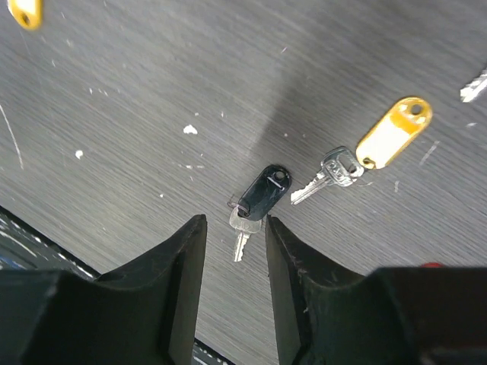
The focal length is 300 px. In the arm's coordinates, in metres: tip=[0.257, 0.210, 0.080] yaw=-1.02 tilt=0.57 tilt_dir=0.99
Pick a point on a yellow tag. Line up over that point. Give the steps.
Yellow tag: pixel (408, 118)
Where the gripper would land: (261, 178)
Gap right in the picture ~ 0.085 m
Gap up in the picture ~ 0.045 m
Picture right, in the arm's axes = (cos(yaw), sin(yaw)) = (cos(-1.02), sin(-1.02)) = (0.523, -0.852)
Picture up, in the arm's axes = (-sin(yaw), cos(yaw)) = (0.852, 0.523)
Move = gap right * picture right + gap up * picture up = 0.085 * (0.523, -0.852) + 0.045 * (0.852, 0.523) = (0.083, -0.049) m
New position = tip + move = (0.257, 0.210) + (0.083, -0.049) = (0.340, 0.161) m
Length of the move = sqrt(0.083**2 + (-0.049)**2) = 0.096 m
Lined up already (within 0.02 m)? 0.096 >= 0.02, so no
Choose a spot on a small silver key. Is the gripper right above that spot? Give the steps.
Small silver key: pixel (333, 172)
Where the gripper would land: (261, 178)
Gap right in the picture ~ 0.048 m
Gap up in the picture ~ 0.008 m
Picture right, in the arm's axes = (cos(yaw), sin(yaw)) = (cos(-1.02), sin(-1.02)) = (0.523, -0.852)
Picture up, in the arm's axes = (-sin(yaw), cos(yaw)) = (0.852, 0.523)
Move = gap right * picture right + gap up * picture up = 0.048 * (0.523, -0.852) + 0.008 * (0.852, 0.523) = (0.032, -0.037) m
New position = tip + move = (0.257, 0.210) + (0.032, -0.037) = (0.289, 0.173) m
Length of the move = sqrt(0.032**2 + (-0.037)**2) = 0.049 m
Lined up (within 0.02 m)? 0.049 >= 0.02, so no
